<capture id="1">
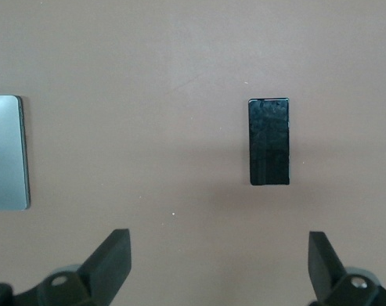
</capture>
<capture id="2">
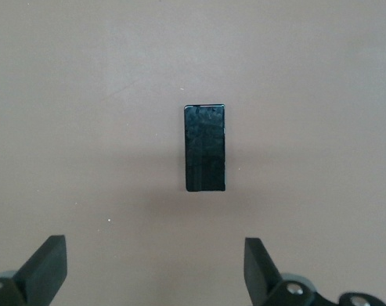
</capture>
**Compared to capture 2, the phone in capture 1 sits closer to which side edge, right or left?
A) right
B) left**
A

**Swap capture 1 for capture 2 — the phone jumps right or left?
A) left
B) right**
A

